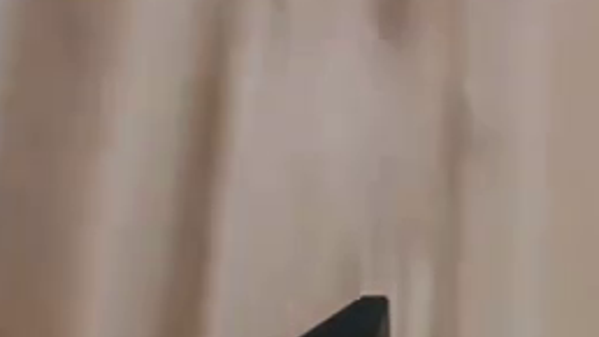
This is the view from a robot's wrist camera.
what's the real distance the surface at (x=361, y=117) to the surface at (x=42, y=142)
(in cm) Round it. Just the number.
13

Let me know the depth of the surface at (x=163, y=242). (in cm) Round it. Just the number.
32

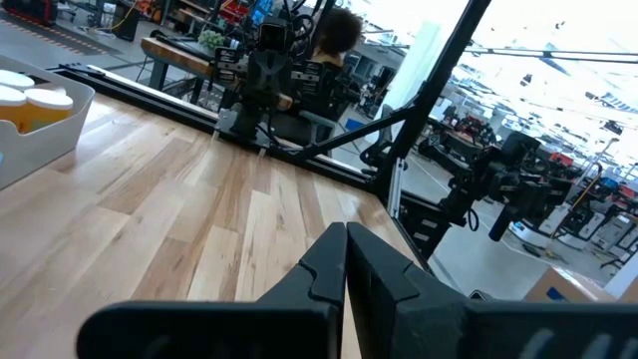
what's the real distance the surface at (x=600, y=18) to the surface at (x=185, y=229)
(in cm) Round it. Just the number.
578

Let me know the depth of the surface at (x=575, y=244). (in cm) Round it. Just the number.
451

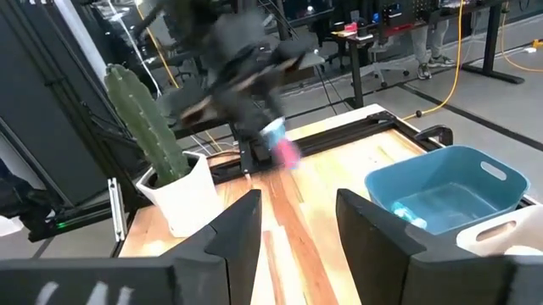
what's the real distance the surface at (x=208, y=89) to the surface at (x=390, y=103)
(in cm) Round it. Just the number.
290

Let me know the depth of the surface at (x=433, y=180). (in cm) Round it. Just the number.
51

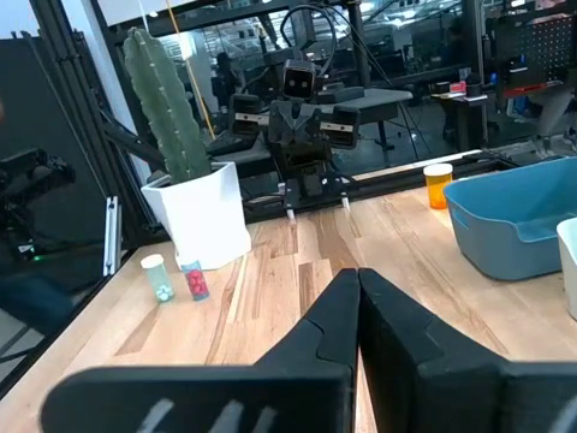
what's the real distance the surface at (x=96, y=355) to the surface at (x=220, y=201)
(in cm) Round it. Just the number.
25

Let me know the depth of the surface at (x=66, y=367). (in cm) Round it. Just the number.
45

